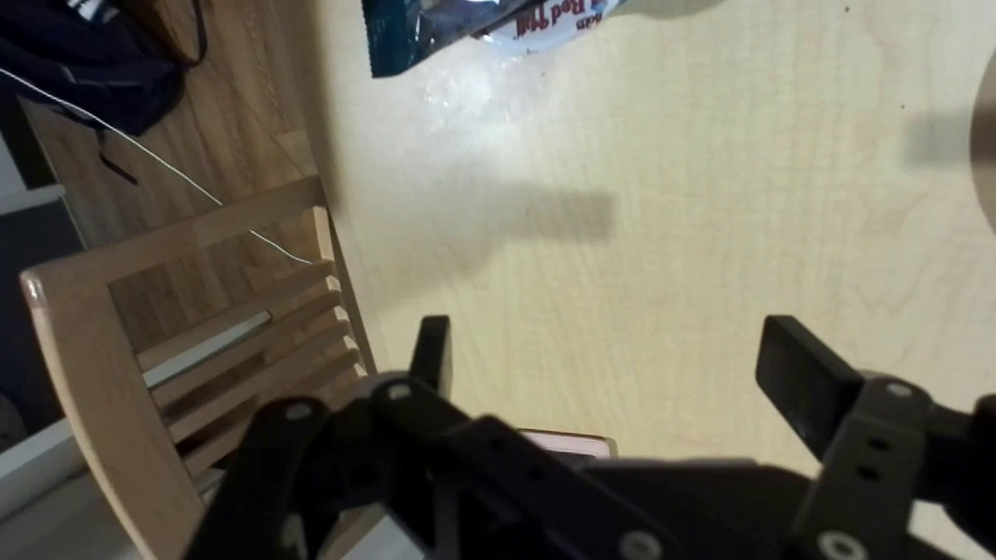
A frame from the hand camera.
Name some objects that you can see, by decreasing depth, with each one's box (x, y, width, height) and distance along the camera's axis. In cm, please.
1. dark blue backpack: [0, 0, 207, 140]; 139.4 cm
2. wooden chair: [22, 177, 343, 383]; 56.8 cm

